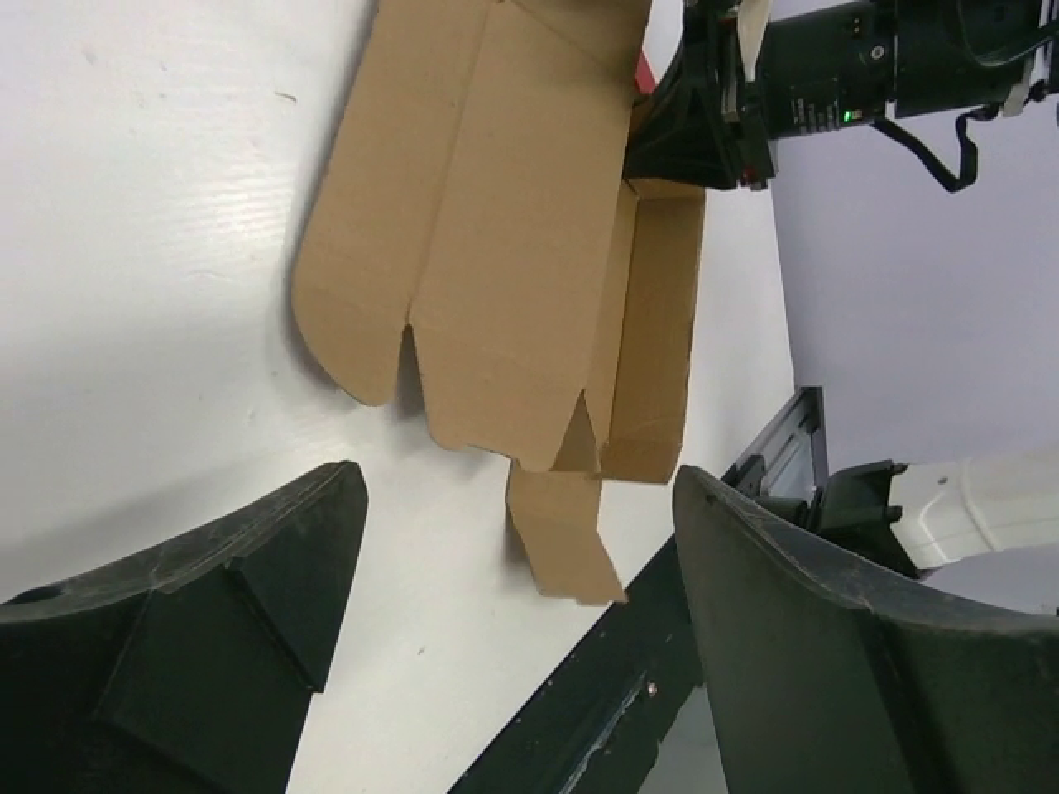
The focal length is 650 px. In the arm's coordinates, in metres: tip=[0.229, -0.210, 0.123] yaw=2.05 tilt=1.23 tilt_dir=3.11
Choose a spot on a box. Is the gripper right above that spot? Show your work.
Box: pixel (475, 219)
Spot straight below the gripper: (244, 463)
Gap right in the picture ≈ 0.080 m
Gap up in the picture ≈ 0.103 m
Picture right, in the arm's axes = (cos(yaw), sin(yaw)) = (cos(2.05), sin(2.05)) = (-0.461, 0.887)
Picture up, in the arm's axes = (-sin(yaw), cos(yaw)) = (-0.887, -0.461)
Move = gap right × picture right + gap up × picture up = 0.080 × (-0.461, 0.887) + 0.103 × (-0.887, -0.461) = (-0.128, 0.023) m
Target = tip + move = (0.229, -0.210) + (-0.128, 0.023) = (0.101, -0.187) m
Length of the move = √((-0.128)² + 0.023²) = 0.130 m
Lined up (within 0.02 m)? 0.130 ≥ 0.02, so no
